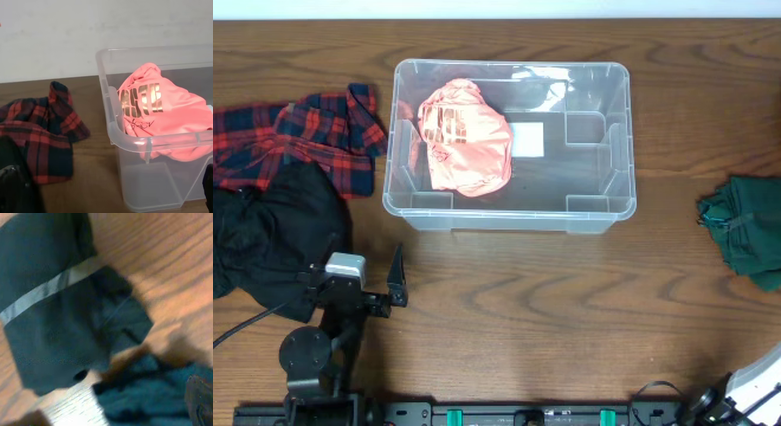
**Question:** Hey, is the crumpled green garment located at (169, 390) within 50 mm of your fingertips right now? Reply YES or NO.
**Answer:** NO

